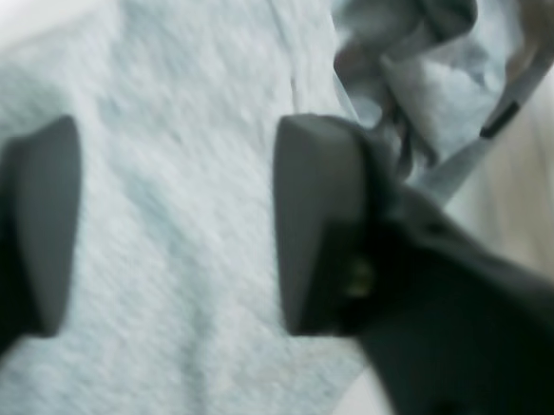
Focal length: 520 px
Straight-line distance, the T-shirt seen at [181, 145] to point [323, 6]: 0.096 metres.
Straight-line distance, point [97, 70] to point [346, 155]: 0.121 metres.
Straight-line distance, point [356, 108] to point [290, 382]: 0.129 metres.
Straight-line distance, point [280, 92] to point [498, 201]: 0.191 metres.
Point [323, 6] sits 0.235 metres from the camera.
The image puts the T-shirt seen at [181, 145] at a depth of 0.199 metres.
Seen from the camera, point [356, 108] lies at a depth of 0.252 metres.
